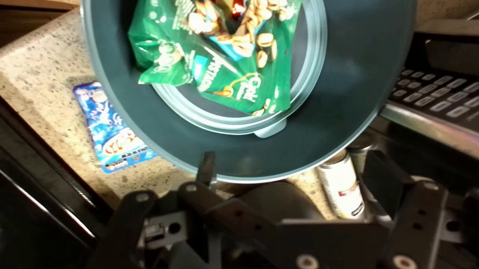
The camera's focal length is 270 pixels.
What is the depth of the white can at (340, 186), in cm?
44.7
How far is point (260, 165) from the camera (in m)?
0.307
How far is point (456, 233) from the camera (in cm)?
11.4
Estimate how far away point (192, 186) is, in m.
0.116
